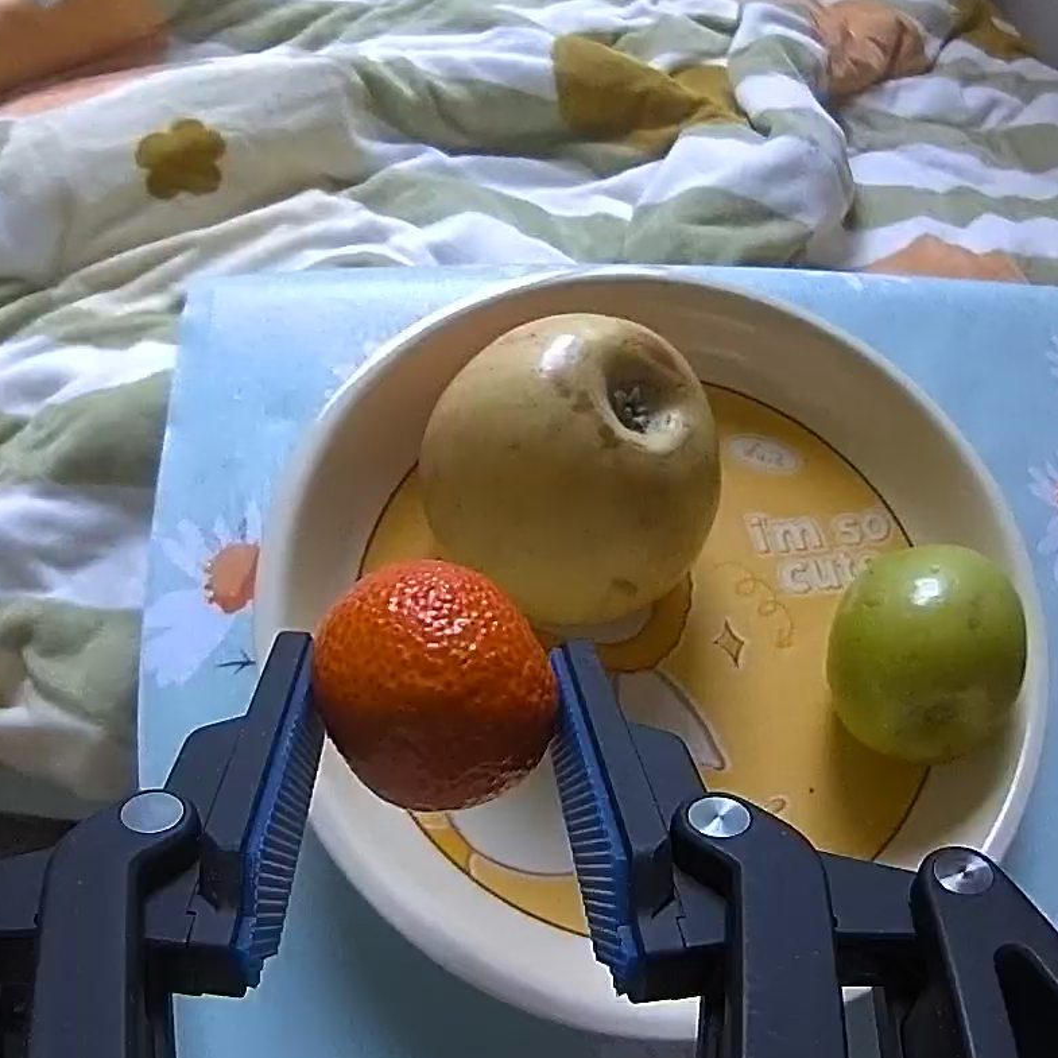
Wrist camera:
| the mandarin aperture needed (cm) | 3 |
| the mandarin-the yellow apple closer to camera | mandarin |
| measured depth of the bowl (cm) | 19 |
